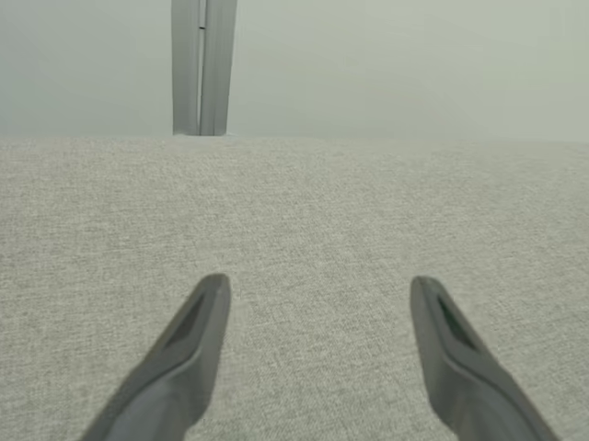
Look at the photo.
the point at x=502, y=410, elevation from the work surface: 7.9 cm
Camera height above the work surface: 13.4 cm
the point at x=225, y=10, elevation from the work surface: 1.9 cm
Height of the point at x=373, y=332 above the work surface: 0.0 cm
